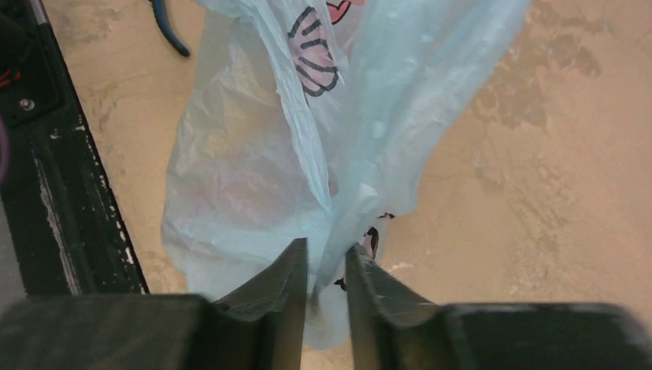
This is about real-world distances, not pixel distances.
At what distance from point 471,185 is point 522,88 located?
12.4 cm

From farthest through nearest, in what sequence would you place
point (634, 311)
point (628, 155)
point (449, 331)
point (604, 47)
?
point (604, 47) > point (628, 155) > point (634, 311) > point (449, 331)

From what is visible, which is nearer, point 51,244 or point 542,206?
point 542,206

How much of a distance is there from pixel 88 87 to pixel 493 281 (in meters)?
0.50

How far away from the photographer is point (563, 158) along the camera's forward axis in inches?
13.27

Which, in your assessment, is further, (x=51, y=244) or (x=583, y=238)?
(x=51, y=244)

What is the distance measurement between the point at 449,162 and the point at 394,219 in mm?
83

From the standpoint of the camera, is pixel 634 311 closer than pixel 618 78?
Yes

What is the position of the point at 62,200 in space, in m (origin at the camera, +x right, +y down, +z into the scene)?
(-0.289, 0.017, 0.378)

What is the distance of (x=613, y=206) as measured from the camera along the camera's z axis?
0.32 meters

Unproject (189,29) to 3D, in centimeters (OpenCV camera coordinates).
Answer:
(-16.8, -19.1, 42.4)

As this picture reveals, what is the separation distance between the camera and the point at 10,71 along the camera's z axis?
1.370ft

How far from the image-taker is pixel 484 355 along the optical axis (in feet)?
0.10

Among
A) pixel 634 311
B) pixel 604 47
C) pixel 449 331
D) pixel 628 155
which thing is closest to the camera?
pixel 449 331

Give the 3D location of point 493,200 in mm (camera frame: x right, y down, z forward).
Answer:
(165, 15, 334)

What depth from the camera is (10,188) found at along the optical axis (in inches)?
15.15

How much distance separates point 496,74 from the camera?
1.206 ft

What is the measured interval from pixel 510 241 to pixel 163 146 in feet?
1.24

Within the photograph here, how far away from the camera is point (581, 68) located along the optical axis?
0.36 metres

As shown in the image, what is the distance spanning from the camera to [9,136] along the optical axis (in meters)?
0.40

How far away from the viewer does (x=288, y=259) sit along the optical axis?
4.45 inches

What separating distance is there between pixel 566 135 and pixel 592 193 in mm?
63

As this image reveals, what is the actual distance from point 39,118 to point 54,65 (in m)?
0.07
